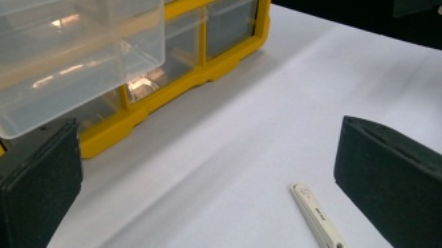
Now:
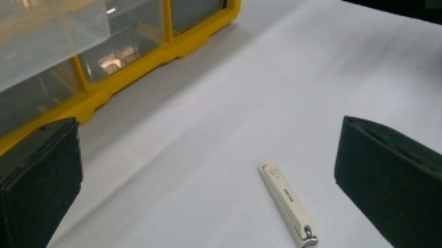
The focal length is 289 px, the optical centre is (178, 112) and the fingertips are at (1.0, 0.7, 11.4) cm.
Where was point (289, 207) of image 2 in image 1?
[321, 225]
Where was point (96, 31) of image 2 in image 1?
[152, 57]
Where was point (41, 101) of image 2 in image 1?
[86, 116]
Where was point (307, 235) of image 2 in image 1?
out of view
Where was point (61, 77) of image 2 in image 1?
[105, 96]
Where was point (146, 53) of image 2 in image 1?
[181, 76]
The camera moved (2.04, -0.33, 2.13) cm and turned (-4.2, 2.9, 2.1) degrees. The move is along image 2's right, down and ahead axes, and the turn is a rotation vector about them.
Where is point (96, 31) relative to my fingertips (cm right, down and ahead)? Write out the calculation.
Match in image 1: (152, 57)
Lens distortion: small
Corrected for the turn = (152, 57) rotated by (4.2, -2.9, -2.1) degrees = (134, 36)
Shift in x = 134 - 96 = 38 px
Pixels from centre = 134 - 178 = -44 px
Depth = (focal length × move right - pixels from centre × move ahead) / shift = (289 × 2.04 - (-44) × 2.13) / 38 = (589.56 - (-93.72)) / 38 = 683.28 / 38 = 18.0 cm
Right of the camera = (x - centre x) × depth / focal length = (96 - 178) × 18.0 / 289 = -5.1 cm
Down from the camera = (y - centre y) × depth / focal length = (31 - 112) × 18.0 / 289 = -5.0 cm
From the fingertips = (right, down, depth) - fingertips = (-5.1, -5.0, 18.0) - (1.0, 0.7, 11.4) = (-6.1, -5.7, 6.6) cm
Is that point where the fingertips would close? no
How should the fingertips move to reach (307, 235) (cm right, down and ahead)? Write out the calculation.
Match in image 1: out of view, so can't triangulate
Depth by eye ≈ 19.8 cm
Right of the camera = (x - centre x) × depth / focal length = (307 - 178) × 19.8 / 289 = 8.8 cm
Down from the camera = (y - centre y) × depth / focal length = (235 - 112) × 19.8 / 289 = 8.4 cm
From the fingertips = (right, down, depth) - fingertips = (8.8, 8.4, 19.8) - (1.0, 0.7, 11.4) = (7.8, 7.7, 8.4) cm
Is that point where the fingertips would close? no
